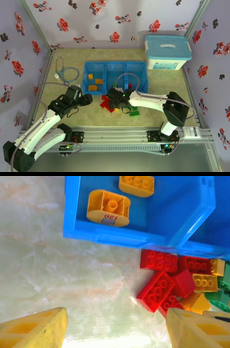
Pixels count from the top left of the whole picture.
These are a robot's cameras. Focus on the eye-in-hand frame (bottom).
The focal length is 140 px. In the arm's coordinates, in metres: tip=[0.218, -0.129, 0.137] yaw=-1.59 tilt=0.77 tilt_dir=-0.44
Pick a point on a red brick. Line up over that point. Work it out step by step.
Red brick: pixel (156, 290)
Going straight down, the gripper lands at: (86, 295)
Offset right in the image ≈ 0.111 m
Offset up in the image ≈ 0.006 m
Image right, in the arm's axes = (cos(yaw), sin(yaw)) = (cos(-1.59), sin(-1.59)) = (-0.019, -1.000)
Image up, in the arm's axes = (-sin(yaw), cos(yaw)) = (1.000, -0.019)
Move = offset right × image right + offset up × image up = 0.111 × (-0.019, -1.000) + 0.006 × (1.000, -0.019) = (0.004, -0.111) m
Target = tip + move = (0.218, -0.129) + (0.004, -0.111) = (0.222, -0.240) m
Distance to move = √(0.004² + (-0.111)²) = 0.111 m
Already lined up (within 0.02 m)? 0.111 ≥ 0.02, so no
